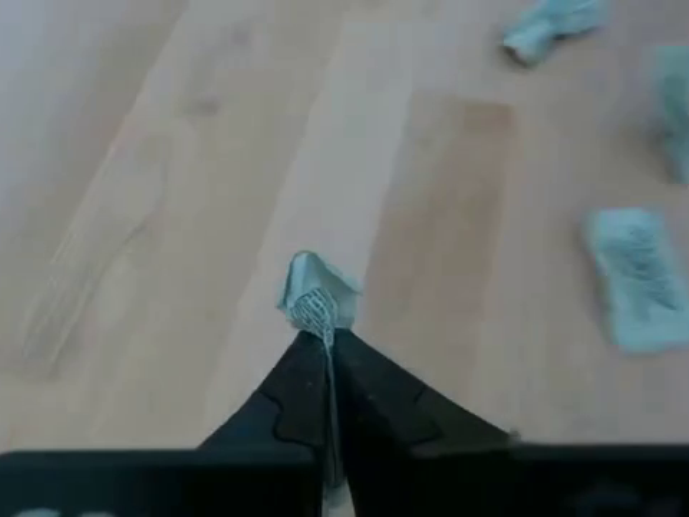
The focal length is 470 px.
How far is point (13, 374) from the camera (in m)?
0.190
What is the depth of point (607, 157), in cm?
19.8
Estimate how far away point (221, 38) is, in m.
0.252
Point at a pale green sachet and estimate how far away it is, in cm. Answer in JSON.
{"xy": [658, 320], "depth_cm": 16.8}
